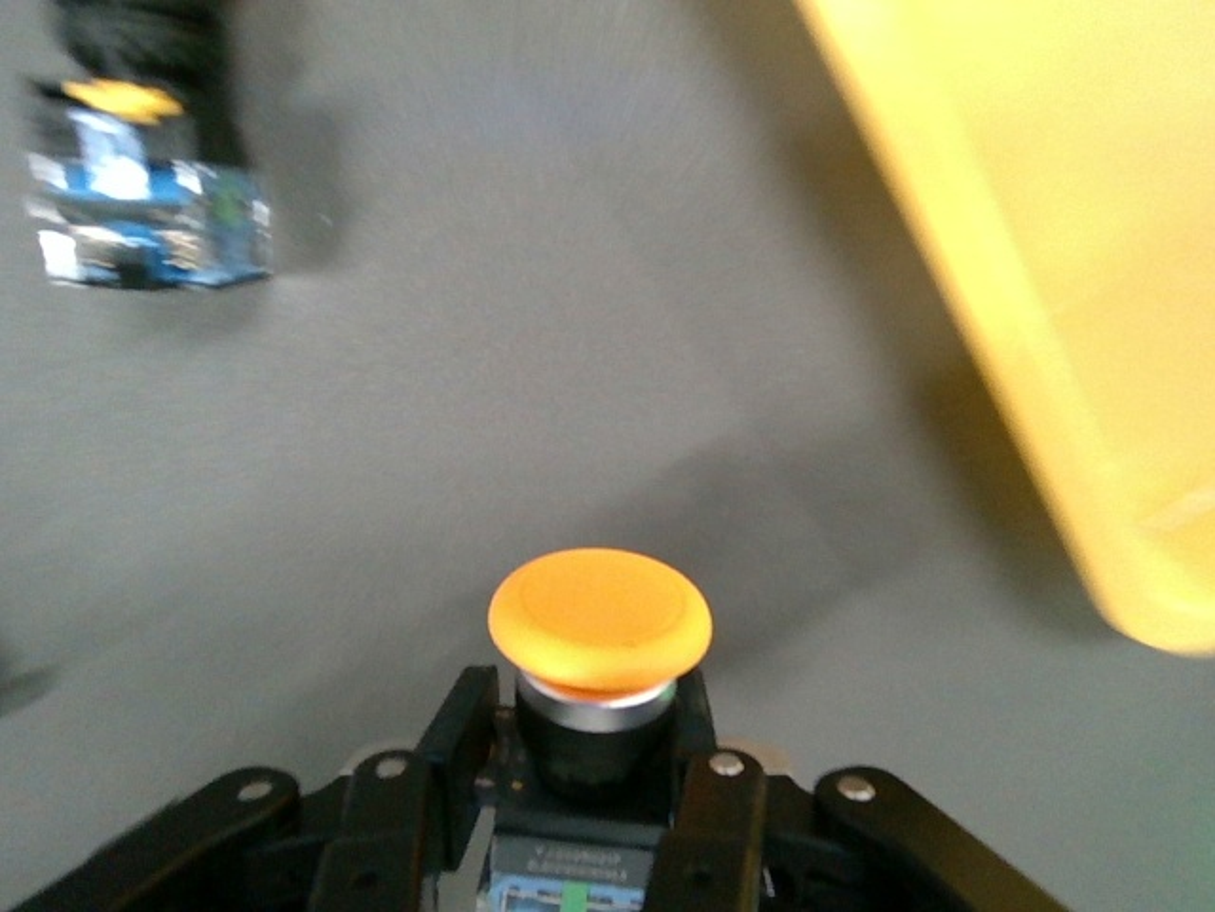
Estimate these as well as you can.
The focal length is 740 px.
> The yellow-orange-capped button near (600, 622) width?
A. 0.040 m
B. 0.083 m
A
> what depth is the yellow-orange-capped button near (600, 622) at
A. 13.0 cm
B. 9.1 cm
A
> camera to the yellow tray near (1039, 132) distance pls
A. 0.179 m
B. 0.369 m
A
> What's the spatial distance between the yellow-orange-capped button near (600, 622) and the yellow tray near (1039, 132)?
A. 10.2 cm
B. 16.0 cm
B
